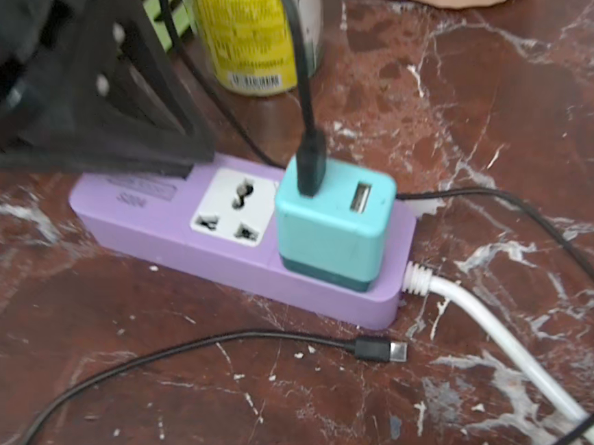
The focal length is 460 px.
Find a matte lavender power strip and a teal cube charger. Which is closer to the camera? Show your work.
Matte lavender power strip: pixel (135, 209), depth ≈ 21.2 cm
Teal cube charger: pixel (331, 226), depth ≈ 15.7 cm
Compare the depths: 15.7 < 21.2
Closer: teal cube charger
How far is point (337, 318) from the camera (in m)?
0.215
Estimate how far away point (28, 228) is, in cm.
24.3
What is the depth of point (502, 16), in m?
0.334
